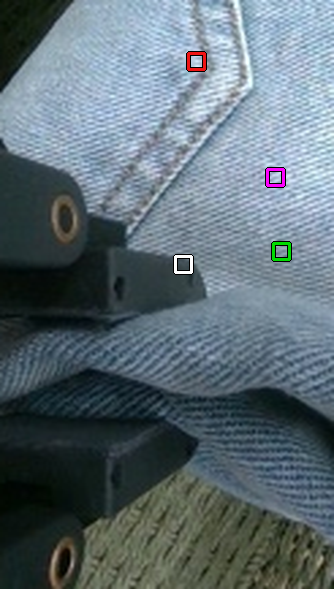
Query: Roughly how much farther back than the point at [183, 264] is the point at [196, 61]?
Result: 3.9cm
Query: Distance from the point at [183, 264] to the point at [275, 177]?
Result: 4.6cm
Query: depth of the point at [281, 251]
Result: 12.9cm
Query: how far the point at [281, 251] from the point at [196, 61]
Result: 4.8cm
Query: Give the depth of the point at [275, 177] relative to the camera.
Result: 13.1cm
